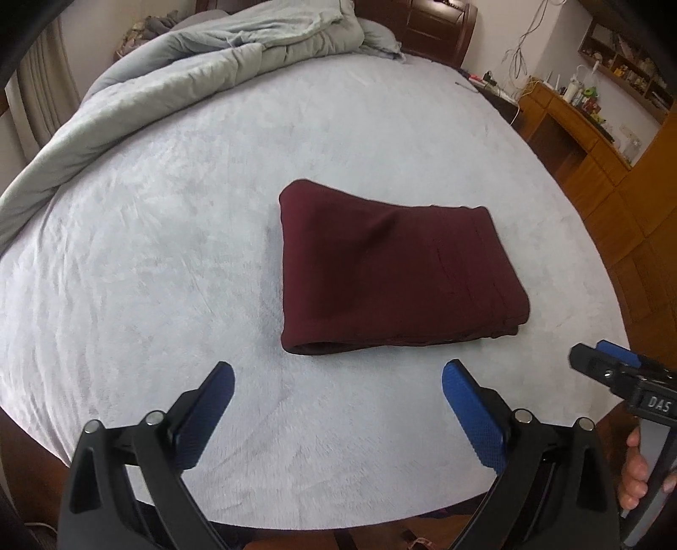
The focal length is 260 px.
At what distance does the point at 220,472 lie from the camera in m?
0.196

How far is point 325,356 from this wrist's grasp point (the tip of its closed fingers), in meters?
0.145

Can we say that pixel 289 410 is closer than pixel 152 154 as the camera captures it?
Yes

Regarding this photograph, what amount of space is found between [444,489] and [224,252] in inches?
15.51

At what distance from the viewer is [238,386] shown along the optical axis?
0.241m

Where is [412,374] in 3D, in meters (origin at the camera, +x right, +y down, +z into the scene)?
(0.084, 0.093, 0.276)

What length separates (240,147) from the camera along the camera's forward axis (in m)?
0.428

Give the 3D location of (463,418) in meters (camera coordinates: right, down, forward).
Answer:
(0.052, 0.052, 0.090)

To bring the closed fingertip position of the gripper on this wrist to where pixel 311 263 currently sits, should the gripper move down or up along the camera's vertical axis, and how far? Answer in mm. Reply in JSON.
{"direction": "up", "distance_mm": 61}

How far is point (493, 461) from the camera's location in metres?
0.062

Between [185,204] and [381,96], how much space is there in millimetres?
687

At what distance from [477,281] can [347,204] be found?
0.179 metres

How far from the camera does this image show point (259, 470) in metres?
0.206

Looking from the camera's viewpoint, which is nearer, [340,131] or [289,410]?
[289,410]

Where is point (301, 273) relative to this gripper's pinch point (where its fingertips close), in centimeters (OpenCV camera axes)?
(-3.2, -5.1, 10.9)

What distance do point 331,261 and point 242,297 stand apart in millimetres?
115

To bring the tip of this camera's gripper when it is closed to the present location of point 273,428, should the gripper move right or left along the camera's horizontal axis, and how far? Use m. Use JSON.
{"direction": "left", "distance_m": 0.062}

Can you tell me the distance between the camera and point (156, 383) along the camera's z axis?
223 mm

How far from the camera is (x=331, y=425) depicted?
0.238 m

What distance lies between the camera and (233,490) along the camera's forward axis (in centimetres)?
19.0

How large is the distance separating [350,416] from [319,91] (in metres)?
0.807

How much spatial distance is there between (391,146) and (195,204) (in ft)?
1.349

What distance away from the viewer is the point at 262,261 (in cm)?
31.7

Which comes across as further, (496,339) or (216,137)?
(216,137)

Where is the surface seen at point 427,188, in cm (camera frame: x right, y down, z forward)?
(16.8, -19.3, 44.5)
